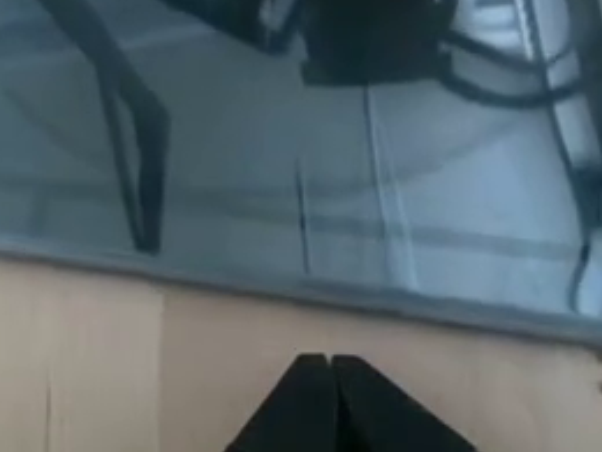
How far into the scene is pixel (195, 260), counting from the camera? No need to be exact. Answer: I'd say 5 inches.
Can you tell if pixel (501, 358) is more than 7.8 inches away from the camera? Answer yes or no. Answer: no
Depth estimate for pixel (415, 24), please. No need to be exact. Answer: Roughly 5 inches.
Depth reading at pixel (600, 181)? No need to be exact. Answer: The depth is 4 inches.
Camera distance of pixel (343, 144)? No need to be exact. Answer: Somewhere near 5 inches.
